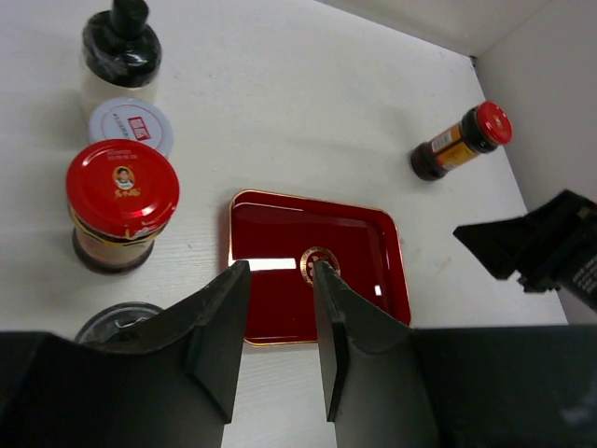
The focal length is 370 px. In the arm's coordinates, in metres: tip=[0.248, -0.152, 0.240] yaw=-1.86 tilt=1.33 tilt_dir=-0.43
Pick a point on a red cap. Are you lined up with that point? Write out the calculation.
Red cap: pixel (123, 191)
Going straight down, the gripper lands at: (166, 335)
Offset right in the image ≈ -0.061 m
Offset up in the image ≈ 0.065 m
Image right, in the arm's axes = (cos(yaw), sin(yaw)) = (cos(-1.86), sin(-1.86)) = (-0.285, -0.958)
Image up, in the arm's axes = (-sin(yaw), cos(yaw)) = (0.958, -0.285)
Move = offset right × image right + offset up × image up = -0.061 × (-0.285, -0.958) + 0.065 × (0.958, -0.285) = (0.080, 0.040) m
New position = tip + move = (0.248, -0.152) + (0.080, 0.040) = (0.328, -0.112) m
Length of the move = √(0.080² + 0.040²) = 0.089 m
Lined up (within 0.02 m)? 0.089 ≥ 0.02, so no
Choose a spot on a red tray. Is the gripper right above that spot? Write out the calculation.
Red tray: pixel (281, 232)
Going straight down, the gripper lands at: (166, 335)
Offset right in the image ≈ 0.114 m
Offset up in the image ≈ 0.122 m
Image right, in the arm's axes = (cos(yaw), sin(yaw)) = (cos(-1.86), sin(-1.86)) = (-0.285, -0.958)
Image up, in the arm's axes = (-sin(yaw), cos(yaw)) = (0.958, -0.285)
Move = offset right × image right + offset up × image up = 0.114 × (-0.285, -0.958) + 0.122 × (0.958, -0.285) = (0.084, -0.144) m
New position = tip + move = (0.248, -0.152) + (0.084, -0.144) = (0.332, -0.296) m
Length of the move = √(0.084² + (-0.144)²) = 0.167 m
Lined up (within 0.02 m)? 0.167 ≥ 0.02, so no
